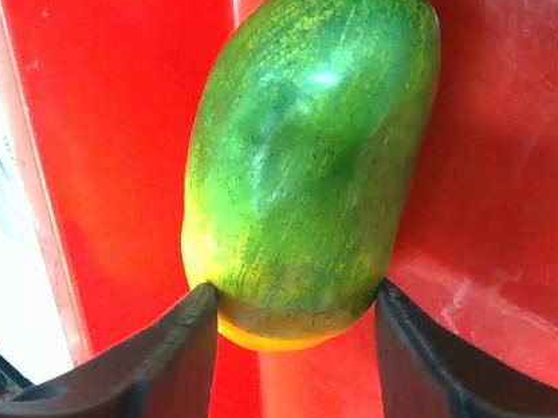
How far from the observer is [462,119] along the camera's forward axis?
0.466ft

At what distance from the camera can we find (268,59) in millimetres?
113

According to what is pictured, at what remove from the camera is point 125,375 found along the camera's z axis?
8.3cm

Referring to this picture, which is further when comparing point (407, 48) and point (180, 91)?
point (180, 91)

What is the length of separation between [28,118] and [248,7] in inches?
3.04

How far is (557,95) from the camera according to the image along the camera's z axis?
0.412ft

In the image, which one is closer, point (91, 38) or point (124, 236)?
point (91, 38)

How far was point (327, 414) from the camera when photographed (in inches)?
8.64

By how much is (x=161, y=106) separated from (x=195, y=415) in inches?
3.71

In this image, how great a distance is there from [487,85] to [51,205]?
121mm

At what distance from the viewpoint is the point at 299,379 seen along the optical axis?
0.729 ft

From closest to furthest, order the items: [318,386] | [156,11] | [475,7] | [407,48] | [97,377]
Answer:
[97,377] → [407,48] → [475,7] → [156,11] → [318,386]

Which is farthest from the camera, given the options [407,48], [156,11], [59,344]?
[59,344]

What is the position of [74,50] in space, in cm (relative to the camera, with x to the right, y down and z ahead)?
(-5.3, -4.1, 14.0)

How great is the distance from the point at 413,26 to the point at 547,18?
37 millimetres

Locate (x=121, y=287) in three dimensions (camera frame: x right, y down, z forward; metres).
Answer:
(-0.050, 0.025, 0.168)

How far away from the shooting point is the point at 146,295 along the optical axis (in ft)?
0.578

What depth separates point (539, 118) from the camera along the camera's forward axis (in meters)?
0.130

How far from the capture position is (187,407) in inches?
4.09

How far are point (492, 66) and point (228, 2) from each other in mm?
88

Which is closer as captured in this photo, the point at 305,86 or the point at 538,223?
the point at 305,86

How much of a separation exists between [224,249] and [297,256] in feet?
0.058

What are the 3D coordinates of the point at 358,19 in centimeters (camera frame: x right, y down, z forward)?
(1.6, -3.9, 10.9)
